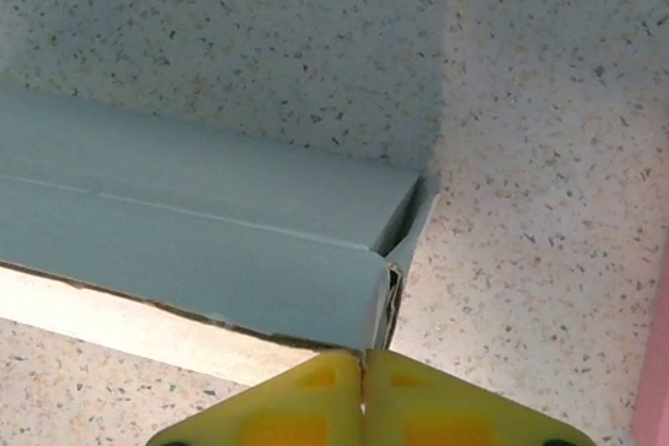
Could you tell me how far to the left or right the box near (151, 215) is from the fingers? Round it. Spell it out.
Five centimetres to the left.
